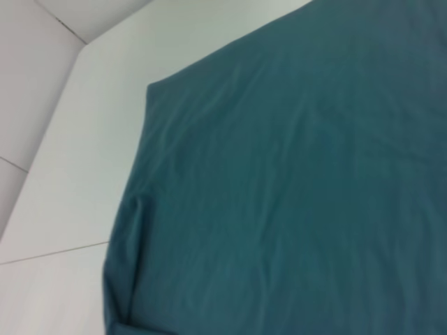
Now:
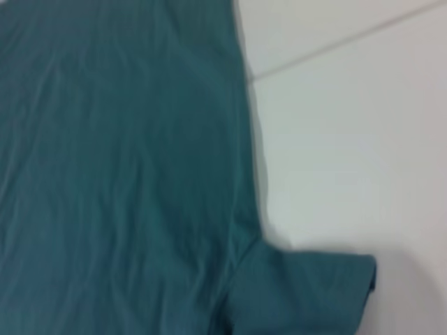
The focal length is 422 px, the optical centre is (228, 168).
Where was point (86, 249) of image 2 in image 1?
[367, 301]
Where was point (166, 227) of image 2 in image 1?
out of view
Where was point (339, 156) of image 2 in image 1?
out of view
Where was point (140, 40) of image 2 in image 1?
[409, 75]
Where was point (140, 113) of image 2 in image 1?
[420, 158]
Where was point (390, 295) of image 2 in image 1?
out of view
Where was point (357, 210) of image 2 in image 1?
out of view
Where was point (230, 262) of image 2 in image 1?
out of view
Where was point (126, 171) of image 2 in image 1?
[408, 222]
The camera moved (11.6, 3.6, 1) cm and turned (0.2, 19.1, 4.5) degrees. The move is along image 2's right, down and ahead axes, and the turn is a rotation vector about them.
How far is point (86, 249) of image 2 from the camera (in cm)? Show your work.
Same point in image 1: (367, 301)
Lens distortion: small
Without the rotation = (367, 301) rotated by (-0.2, -19.1, -4.5) degrees = (231, 290)
Shift in x = 231 - 86 = 145 px
Pixels from centre = 231 - 228 = 3 px
Depth = (focal length × move right - pixels from centre × move ahead) / shift = (422 × 11.6 - 3 × 1) / 145 = (4895.2 - 3) / 145 = 4892.2 / 145 = 33.7 cm
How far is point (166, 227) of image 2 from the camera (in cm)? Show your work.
Same point in image 1: out of view, so can't triangulate
Depth by eye ≈ 32.3 cm
